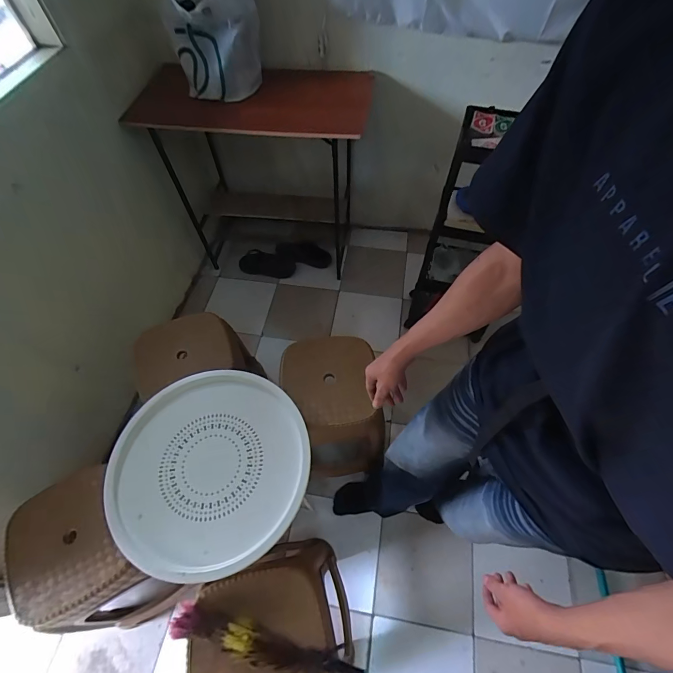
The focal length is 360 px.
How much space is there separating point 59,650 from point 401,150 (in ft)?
6.53

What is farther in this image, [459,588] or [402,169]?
[402,169]

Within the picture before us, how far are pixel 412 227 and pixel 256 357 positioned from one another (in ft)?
3.27

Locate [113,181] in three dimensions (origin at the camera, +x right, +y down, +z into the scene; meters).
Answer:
(-0.730, -0.505, 1.186)

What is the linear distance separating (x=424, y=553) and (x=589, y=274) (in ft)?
3.79

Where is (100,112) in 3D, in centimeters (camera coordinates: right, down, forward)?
(-66.0, -62.6, 101.5)

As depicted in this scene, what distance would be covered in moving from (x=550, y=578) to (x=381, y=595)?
1.697ft

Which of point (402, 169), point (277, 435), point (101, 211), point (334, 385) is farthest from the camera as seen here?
point (402, 169)

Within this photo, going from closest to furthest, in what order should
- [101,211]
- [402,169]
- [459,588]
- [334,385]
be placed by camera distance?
[334,385] → [459,588] → [101,211] → [402,169]

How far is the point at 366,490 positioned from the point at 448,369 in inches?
19.76

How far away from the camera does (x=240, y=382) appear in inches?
35.66

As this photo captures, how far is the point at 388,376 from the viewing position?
0.63m

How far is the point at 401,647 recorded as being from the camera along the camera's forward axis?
3.372 feet

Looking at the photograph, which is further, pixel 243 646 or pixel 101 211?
pixel 101 211

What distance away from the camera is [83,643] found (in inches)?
40.01

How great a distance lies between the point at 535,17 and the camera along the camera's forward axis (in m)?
1.07

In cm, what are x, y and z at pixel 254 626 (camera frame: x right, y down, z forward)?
(-16.0, 56.9, 71.2)

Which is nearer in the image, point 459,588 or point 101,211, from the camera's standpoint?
point 459,588

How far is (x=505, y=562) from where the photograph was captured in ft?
3.74

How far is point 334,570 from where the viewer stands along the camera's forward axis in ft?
3.37

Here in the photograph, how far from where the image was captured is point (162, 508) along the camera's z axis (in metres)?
0.77

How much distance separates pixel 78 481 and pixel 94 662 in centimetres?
60.1

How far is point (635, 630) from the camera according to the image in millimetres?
364
